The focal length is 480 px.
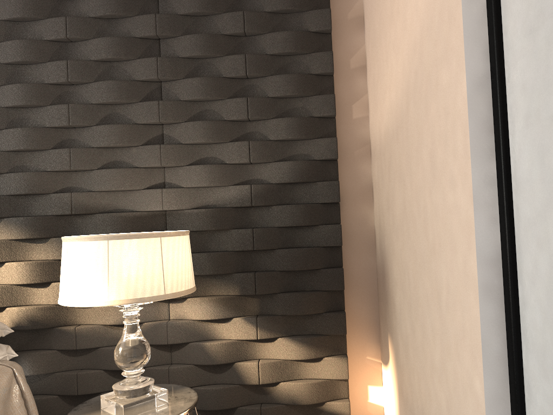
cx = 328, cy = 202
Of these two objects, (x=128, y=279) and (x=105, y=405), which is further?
(x=105, y=405)

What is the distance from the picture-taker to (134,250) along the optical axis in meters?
1.56

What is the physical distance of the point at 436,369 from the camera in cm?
110

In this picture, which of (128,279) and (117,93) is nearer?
(128,279)

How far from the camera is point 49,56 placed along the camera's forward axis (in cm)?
216

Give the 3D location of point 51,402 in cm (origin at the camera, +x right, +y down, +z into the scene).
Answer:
(-122, 88, 210)

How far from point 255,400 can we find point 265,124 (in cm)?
126

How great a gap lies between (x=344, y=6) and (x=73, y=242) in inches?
62.5

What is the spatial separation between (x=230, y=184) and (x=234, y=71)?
519 millimetres

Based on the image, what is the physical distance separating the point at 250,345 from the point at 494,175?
5.47ft

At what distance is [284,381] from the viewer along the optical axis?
214cm

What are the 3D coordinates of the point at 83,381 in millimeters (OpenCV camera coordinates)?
(-1080, 786, 2094)

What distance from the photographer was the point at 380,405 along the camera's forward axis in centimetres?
222

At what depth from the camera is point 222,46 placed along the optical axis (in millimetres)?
2184

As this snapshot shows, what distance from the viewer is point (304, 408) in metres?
2.16

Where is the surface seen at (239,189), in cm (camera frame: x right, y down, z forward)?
(-40, -6, 215)

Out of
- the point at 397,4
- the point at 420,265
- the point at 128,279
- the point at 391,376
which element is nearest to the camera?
the point at 420,265

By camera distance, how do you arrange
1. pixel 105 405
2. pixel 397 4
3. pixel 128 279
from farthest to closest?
1. pixel 105 405
2. pixel 128 279
3. pixel 397 4

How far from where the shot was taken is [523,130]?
2.30 ft

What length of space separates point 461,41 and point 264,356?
1753 millimetres

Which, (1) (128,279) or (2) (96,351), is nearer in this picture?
(1) (128,279)

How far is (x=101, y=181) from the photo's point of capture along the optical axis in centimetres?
213

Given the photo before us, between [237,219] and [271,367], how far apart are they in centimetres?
68
